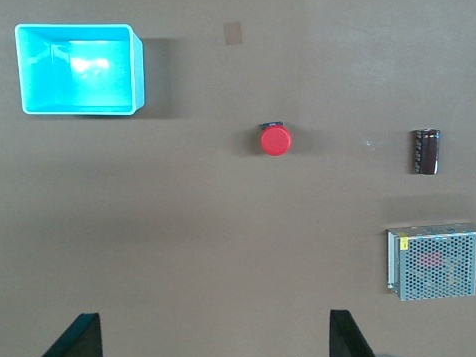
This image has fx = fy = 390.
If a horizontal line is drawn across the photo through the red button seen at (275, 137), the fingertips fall below it.
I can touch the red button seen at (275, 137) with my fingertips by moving 5 cm right, 8 cm up and 33 cm forward.
